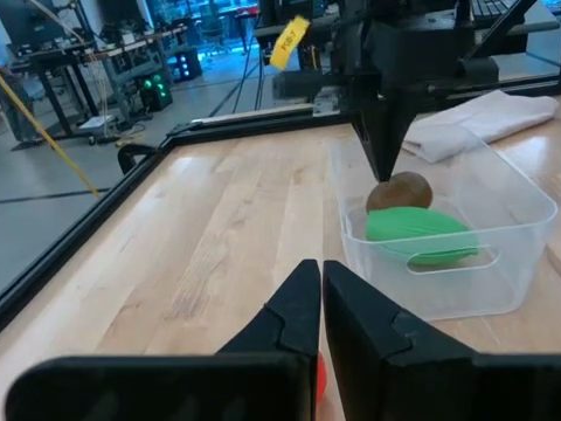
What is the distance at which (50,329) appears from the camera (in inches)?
13.71

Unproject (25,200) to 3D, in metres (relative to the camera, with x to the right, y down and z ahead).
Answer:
(-2.044, -0.079, 3.046)

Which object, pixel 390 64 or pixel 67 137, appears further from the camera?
pixel 67 137

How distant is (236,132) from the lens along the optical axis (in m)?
0.736

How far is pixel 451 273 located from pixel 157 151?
1.899 feet

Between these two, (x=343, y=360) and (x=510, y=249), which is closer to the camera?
(x=343, y=360)

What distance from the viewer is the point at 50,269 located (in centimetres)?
42.8

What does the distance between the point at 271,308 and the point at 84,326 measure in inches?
13.07

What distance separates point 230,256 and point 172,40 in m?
4.811

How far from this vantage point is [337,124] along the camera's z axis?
2.283ft

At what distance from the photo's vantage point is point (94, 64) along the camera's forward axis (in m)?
3.907

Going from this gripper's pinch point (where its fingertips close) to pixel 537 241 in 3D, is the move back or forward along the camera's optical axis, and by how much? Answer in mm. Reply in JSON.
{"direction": "forward", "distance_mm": 131}

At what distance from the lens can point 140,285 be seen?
38.3 centimetres

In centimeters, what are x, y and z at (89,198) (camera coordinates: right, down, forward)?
(-143.1, -9.1, 285.3)

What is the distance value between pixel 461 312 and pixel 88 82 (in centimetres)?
464.3

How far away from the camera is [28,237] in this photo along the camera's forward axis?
2.456 metres

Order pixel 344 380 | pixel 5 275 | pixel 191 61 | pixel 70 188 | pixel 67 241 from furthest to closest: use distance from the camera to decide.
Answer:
pixel 191 61, pixel 70 188, pixel 5 275, pixel 67 241, pixel 344 380

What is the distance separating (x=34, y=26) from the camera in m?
3.573

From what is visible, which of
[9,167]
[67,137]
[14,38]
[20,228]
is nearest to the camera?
[20,228]

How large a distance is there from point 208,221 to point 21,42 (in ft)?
13.734

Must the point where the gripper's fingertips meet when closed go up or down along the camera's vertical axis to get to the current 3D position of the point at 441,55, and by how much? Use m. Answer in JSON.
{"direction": "up", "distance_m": 0.123}

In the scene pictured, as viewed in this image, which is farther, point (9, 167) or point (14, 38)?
point (9, 167)

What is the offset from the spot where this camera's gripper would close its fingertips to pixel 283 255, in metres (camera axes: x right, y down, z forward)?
(-0.009, 0.025, 0.274)

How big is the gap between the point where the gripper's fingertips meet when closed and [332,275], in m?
0.017

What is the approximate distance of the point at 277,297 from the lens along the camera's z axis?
8.0 centimetres

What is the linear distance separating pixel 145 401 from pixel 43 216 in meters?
3.134

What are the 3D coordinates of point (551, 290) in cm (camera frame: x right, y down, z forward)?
(20.7, 6.1, 28.2)
